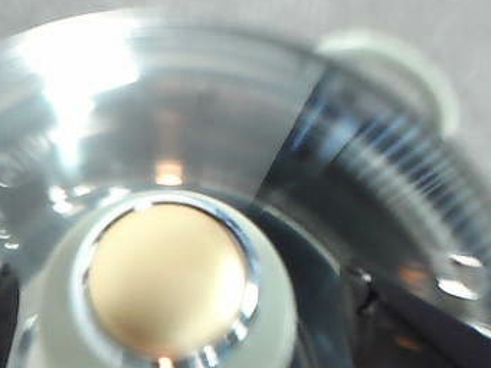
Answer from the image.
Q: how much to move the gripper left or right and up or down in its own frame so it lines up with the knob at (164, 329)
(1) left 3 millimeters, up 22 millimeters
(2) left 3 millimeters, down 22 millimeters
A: (2) left 3 millimeters, down 22 millimeters
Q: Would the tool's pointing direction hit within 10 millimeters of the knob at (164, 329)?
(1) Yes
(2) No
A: (2) No
